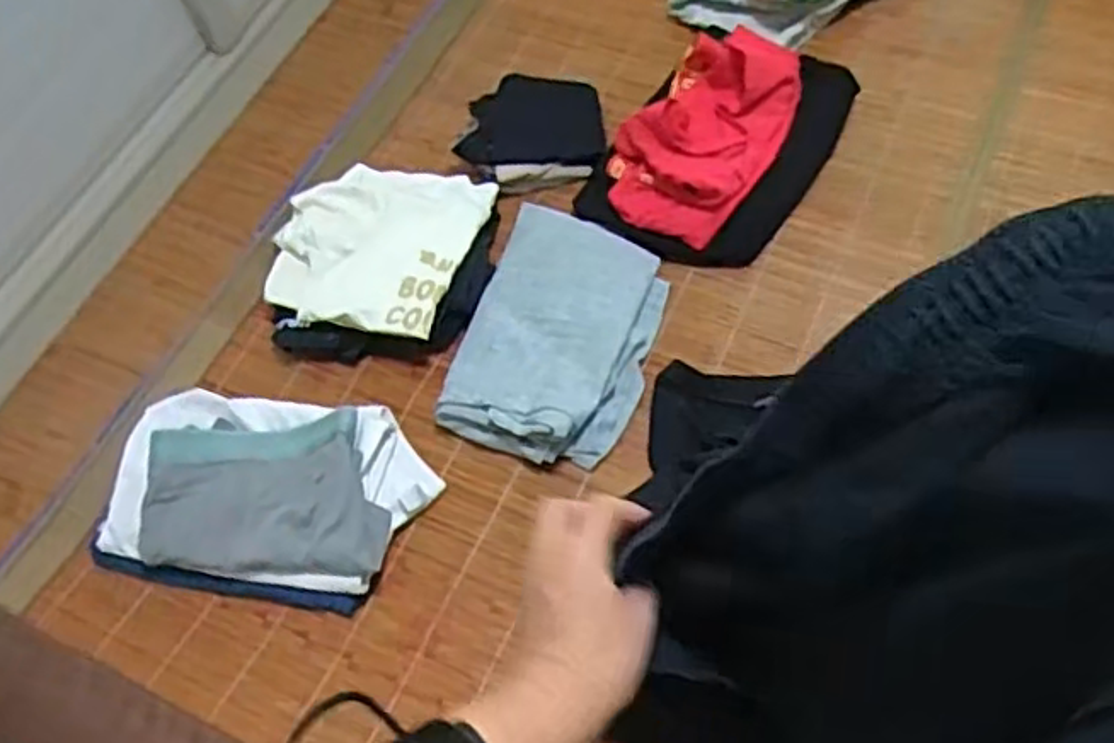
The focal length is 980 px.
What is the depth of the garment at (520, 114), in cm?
118.6
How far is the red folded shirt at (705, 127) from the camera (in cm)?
111.9
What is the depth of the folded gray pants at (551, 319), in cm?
104.3
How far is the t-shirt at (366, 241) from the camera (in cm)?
108.4
